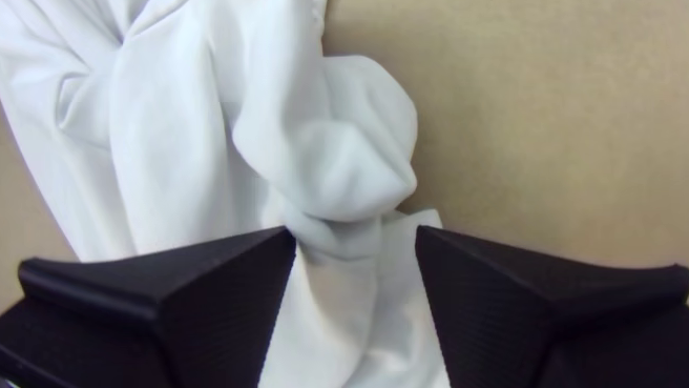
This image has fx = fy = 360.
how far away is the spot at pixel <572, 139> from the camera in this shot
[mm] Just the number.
174

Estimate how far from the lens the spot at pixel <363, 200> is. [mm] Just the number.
113

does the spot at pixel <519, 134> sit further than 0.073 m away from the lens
Yes

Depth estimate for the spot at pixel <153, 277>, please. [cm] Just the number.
5.3

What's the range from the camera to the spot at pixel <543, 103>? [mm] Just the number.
174

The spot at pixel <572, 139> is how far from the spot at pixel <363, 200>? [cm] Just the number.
14.1

